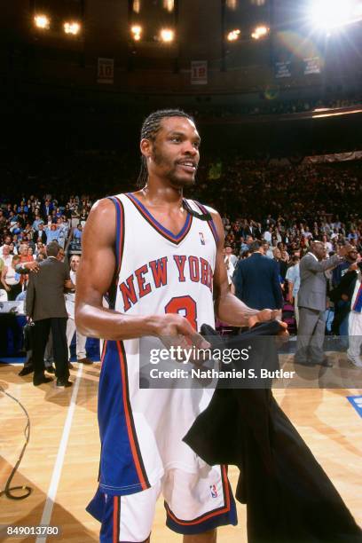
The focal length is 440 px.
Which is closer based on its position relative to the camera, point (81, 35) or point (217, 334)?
point (217, 334)

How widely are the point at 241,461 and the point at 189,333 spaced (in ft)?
1.35

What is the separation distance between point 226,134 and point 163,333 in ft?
65.7

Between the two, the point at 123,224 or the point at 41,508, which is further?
the point at 41,508

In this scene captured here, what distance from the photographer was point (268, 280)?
17.4 ft

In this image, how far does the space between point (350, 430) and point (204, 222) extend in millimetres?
3052

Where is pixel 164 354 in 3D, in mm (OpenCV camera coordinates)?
(-45, 227, 1199)

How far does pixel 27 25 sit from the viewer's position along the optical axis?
57.2 feet

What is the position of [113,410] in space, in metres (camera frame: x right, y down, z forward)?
(-0.21, 0.44, 1.38)

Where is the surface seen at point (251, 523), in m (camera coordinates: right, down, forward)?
(0.18, 0.66, 1.15)

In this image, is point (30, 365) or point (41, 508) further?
point (30, 365)

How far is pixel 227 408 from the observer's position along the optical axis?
1.21m

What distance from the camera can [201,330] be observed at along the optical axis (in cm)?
125

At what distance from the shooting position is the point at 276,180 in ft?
59.6

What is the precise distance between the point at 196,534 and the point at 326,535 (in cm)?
48

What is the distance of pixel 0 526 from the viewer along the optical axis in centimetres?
249

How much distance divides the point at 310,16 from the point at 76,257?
692 inches

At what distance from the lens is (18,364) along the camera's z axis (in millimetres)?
6449

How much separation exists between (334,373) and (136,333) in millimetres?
4820

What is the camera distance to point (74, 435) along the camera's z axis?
12.6ft

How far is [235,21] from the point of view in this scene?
19.5 meters

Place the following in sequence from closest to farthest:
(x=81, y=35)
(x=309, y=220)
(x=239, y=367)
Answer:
(x=239, y=367), (x=309, y=220), (x=81, y=35)

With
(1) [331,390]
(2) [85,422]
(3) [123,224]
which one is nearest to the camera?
(3) [123,224]
